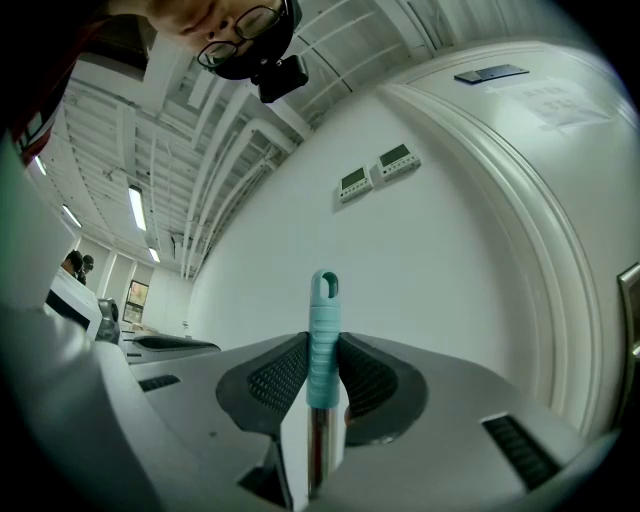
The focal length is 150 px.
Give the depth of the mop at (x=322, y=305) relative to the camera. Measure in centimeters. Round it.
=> Along the camera's viewing axis, the mop at (x=322, y=305) is 10 centimeters out.
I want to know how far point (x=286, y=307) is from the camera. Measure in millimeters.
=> Point (x=286, y=307) is at a depth of 372 millimeters.
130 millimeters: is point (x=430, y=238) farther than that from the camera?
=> Yep.
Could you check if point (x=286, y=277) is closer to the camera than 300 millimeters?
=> Nope.
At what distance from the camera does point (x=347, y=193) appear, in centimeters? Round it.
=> Along the camera's viewing axis, point (x=347, y=193) is 35 centimeters out.
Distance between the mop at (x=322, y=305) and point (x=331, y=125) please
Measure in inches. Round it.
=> The actual distance between the mop at (x=322, y=305) and point (x=331, y=125) is close to 38 inches.
